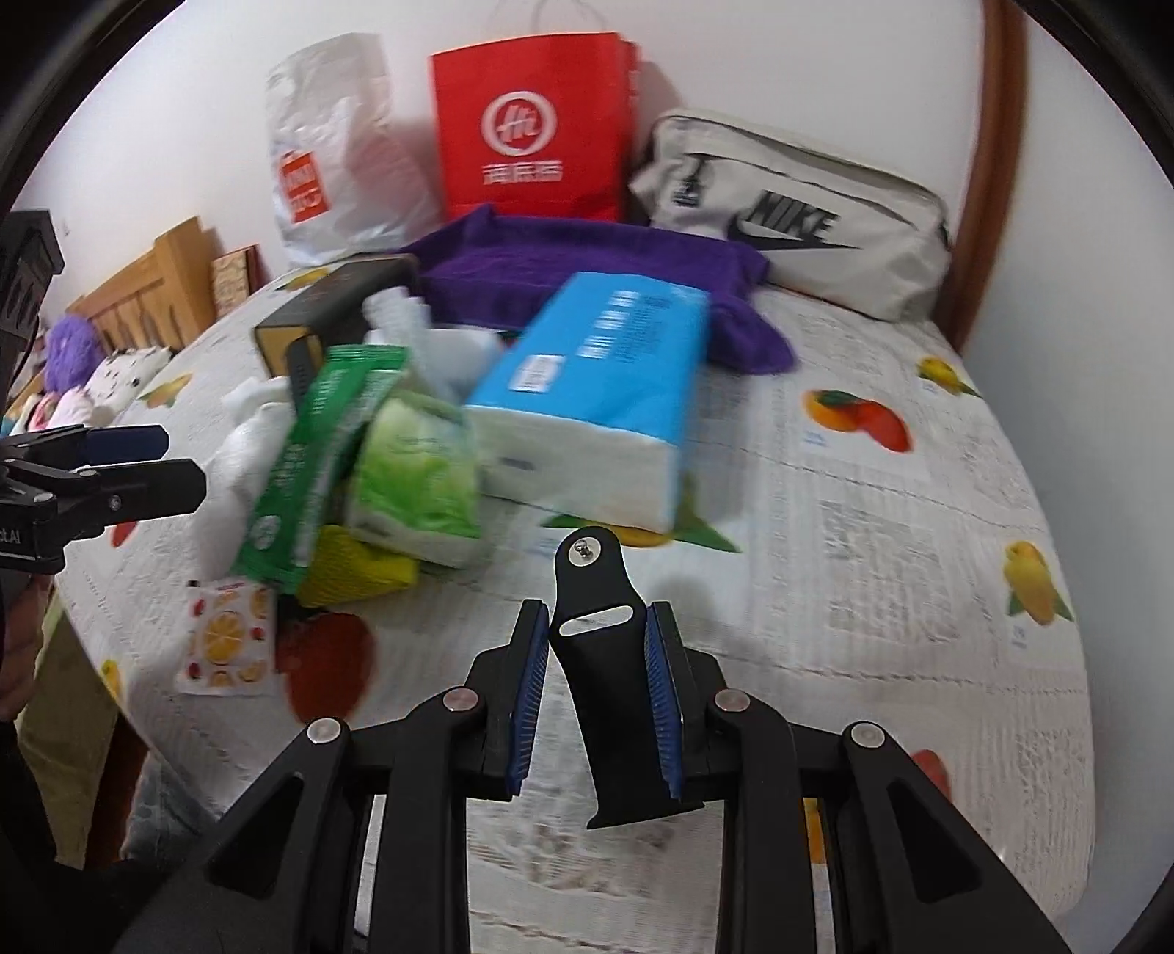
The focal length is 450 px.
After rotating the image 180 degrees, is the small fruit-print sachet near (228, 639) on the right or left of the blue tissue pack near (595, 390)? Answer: right
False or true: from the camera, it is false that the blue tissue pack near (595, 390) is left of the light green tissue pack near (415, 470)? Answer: true
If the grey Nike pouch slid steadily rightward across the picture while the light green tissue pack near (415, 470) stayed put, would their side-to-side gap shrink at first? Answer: no
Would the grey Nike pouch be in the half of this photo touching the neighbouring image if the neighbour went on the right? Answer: yes
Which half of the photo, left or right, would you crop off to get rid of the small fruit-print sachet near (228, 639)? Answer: left
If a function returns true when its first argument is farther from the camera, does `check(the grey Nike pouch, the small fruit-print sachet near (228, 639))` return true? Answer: yes
